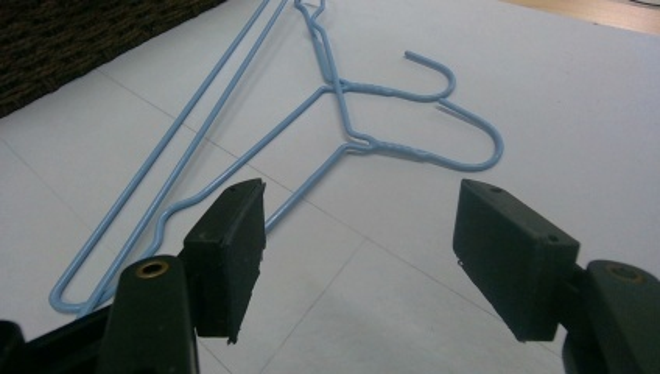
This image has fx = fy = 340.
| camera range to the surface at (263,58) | 30.0 centimetres. |
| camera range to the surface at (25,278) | 18.5 centimetres. |
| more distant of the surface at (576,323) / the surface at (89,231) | The surface at (89,231). |
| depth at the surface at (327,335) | 15.8 centimetres. |
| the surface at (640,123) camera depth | 22.7 centimetres. |
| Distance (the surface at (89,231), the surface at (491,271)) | 21.7 centimetres. |
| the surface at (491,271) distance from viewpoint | 8.6 centimetres. |
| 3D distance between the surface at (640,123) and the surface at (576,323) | 23.8 centimetres. |
